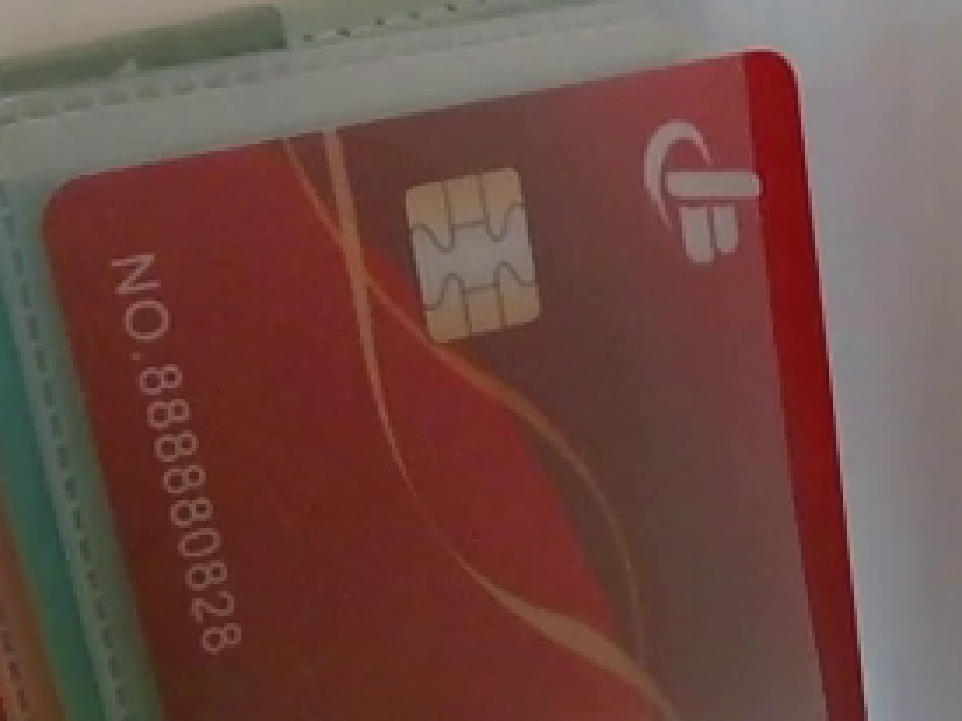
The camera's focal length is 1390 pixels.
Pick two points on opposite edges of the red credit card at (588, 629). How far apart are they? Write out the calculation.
True size: about 5.3 cm
Endpoints: (162, 710), (846, 581)
Size in the image = sqrt((846 - 162)^2 + (710 - 581)^2) = 696 px
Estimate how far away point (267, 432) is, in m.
0.090
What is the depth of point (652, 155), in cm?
10.0
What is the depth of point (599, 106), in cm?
9.7
